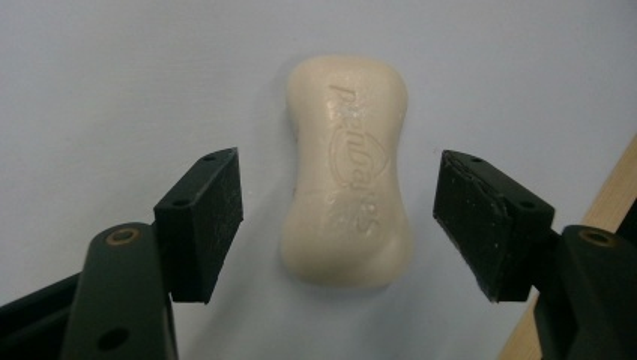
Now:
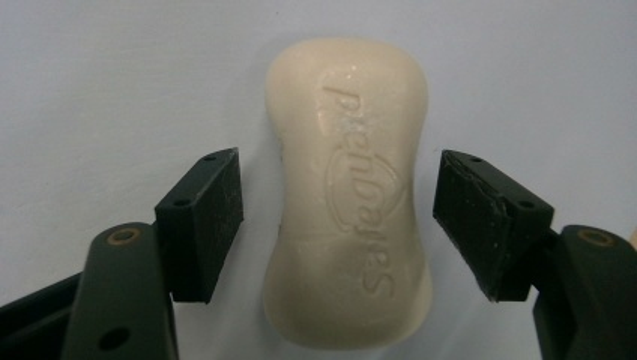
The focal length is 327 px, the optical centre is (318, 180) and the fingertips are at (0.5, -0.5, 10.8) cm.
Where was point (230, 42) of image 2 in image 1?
[259, 60]
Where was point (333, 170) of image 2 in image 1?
[335, 143]
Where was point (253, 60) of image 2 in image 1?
[276, 73]
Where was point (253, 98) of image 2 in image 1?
[275, 101]
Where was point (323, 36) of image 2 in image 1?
[329, 56]
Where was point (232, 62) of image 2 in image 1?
[259, 74]
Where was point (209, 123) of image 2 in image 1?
[241, 120]
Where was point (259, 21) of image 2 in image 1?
[281, 45]
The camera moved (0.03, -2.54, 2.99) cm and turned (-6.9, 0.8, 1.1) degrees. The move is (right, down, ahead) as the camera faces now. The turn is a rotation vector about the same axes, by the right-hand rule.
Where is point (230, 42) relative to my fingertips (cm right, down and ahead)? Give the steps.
Match in image 1: (259, 60)
Lens distortion: small
Without the rotation = (259, 60) rotated by (6.9, -0.8, -1.1) degrees = (248, 14)
Shift in y = 14 - 42 = -28 px
Pixels from centre = 14 - 180 = -166 px
Depth = (focal length * move down - pixels from centre * move ahead) / shift = (327 * (-2.54) - (-166) * 2.99) / (-28) = (-830.58 - (-496.34)) / (-28) = -334.24 / (-28) = 11.9 cm
Right of the camera = (x - centre x) * depth / focal length = (230 - 318) * 11.9 / 327 = -3.2 cm
Down from the camera = (y - centre y) * depth / focal length = (42 - 180) * 11.9 / 327 = -5.0 cm
Offset = (right, down, depth) - fingertips = (-3.2, -5.0, 11.9) - (0.5, -0.5, 10.8) = (-3.7, -4.5, 1.1) cm
Would closing now pinch that exact spot? no
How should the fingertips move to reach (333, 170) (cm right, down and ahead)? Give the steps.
Match in image 1: (335, 143)
Lens distortion: small
Without the rotation = (335, 143) rotated by (6.9, -0.8, -1.1) degrees = (330, 102)
Shift in y = 102 - 170 = -68 px
Pixels from centre = 102 - 180 = -78 px
Depth = (focal length * move down - pixels from centre * move ahead) / shift = (327 * (-2.54) - (-78) * 2.99) / (-68) = (-830.58 - (-233.22)) / (-68) = -597.36 / (-68) = 8.8 cm
Right of the camera = (x - centre x) * depth / focal length = (333 - 318) * 8.8 / 327 = 0.4 cm
Down from the camera = (y - centre y) * depth / focal length = (170 - 180) * 8.8 / 327 = -0.3 cm
Offset = (right, down, depth) - fingertips = (0.4, -0.3, 8.8) - (0.5, -0.5, 10.8) = (-0.1, 0.2, -2.0) cm
Would closing now pinch that exact spot? yes
